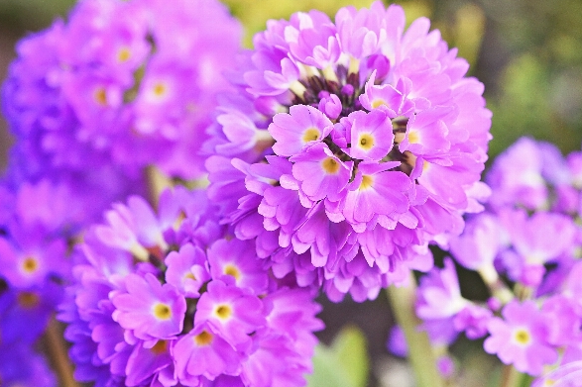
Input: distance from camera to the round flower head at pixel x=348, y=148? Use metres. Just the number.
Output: 0.188
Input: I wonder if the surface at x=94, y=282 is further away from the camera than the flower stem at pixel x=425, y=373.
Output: No
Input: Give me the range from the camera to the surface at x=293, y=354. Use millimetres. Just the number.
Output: 206
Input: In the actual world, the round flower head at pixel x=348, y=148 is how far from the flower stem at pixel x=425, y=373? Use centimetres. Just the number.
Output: 9.2
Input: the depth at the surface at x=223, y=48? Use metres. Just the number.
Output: 0.270
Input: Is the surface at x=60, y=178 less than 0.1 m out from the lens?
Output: No
